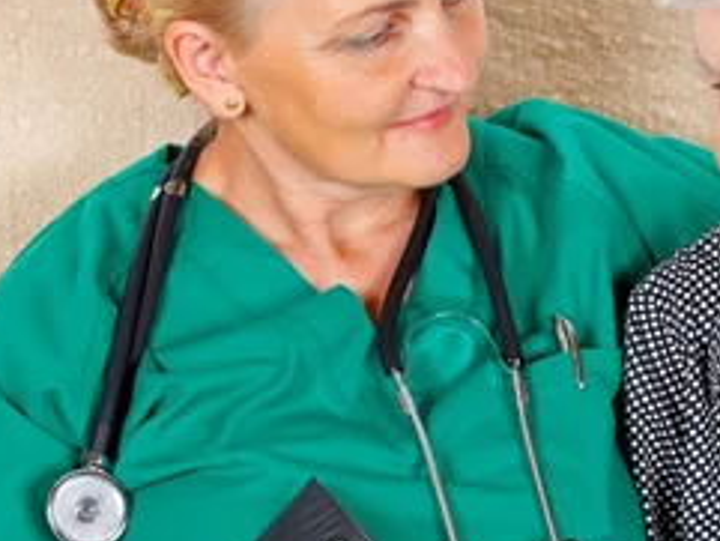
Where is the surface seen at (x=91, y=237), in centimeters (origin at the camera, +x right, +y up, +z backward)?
(-21, 3, -207)

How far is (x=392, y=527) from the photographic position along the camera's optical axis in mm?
1950

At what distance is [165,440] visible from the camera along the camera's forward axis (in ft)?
6.48

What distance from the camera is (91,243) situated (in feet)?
6.76

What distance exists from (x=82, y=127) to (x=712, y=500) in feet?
2.66

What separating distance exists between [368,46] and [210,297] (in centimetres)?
24

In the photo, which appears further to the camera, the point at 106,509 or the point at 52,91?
the point at 52,91

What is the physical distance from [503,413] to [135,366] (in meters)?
0.28

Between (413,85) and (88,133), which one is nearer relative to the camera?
(413,85)

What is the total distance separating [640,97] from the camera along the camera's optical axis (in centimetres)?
235

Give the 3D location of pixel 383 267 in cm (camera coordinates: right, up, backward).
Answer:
(2, 0, -206)

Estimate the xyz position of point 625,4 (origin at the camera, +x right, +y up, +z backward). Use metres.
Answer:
(0.24, 0.24, -2.33)

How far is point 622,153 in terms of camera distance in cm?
215

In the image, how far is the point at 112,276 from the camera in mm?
2047

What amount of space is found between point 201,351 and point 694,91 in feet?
1.93

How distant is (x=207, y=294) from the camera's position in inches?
79.8

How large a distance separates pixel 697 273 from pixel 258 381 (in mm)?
348

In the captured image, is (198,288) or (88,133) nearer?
(198,288)

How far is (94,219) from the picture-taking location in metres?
2.08

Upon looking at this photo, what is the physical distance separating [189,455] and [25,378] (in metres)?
0.14

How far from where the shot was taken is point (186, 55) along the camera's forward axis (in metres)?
2.04
